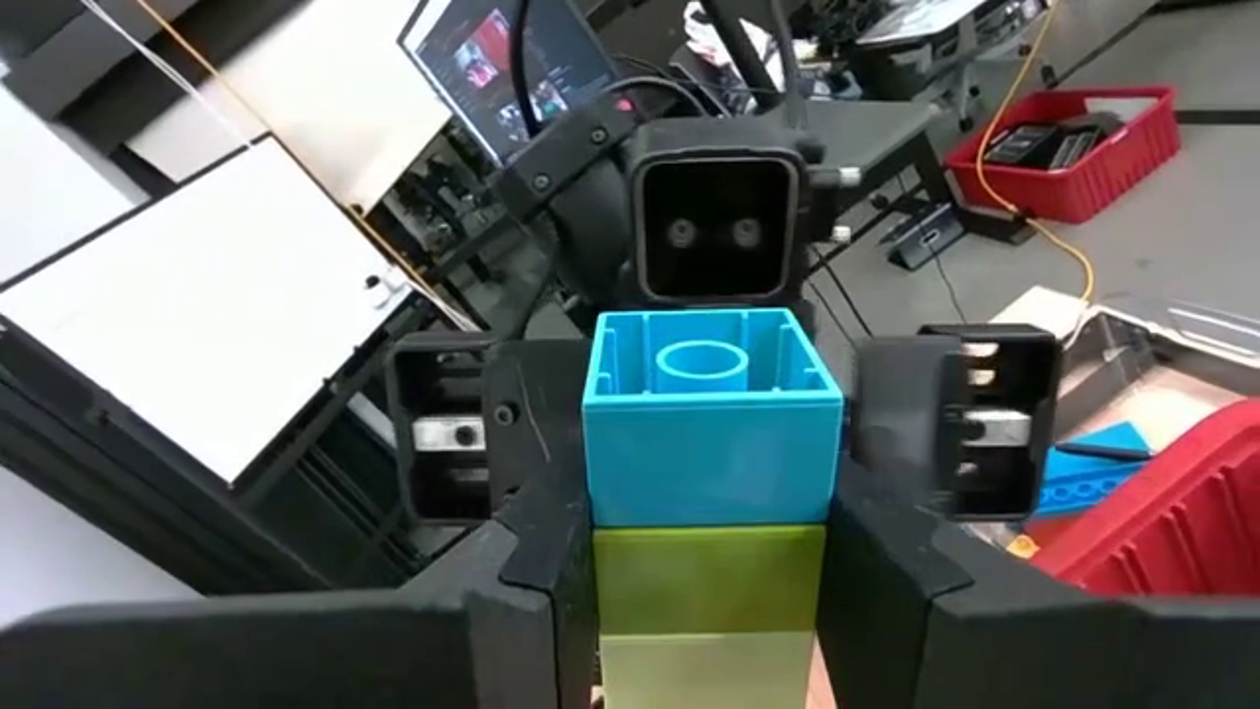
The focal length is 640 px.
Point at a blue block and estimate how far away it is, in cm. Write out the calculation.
Position in the image: (711, 400)
Edge pixels: (583, 420), (841, 415)
Apparent size = sqrt((841 - 583)**2 + (420 - 415)**2) = 258 px
Actual size ~ 3.3 cm
Depth = focal length * actual size / apparent size = 640 * 3.3 / 258 = 8.2 cm
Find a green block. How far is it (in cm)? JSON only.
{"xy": [697, 580], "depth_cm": 9.0}
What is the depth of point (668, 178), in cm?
17.5
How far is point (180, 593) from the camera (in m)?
2.33
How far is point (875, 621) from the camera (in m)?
0.07
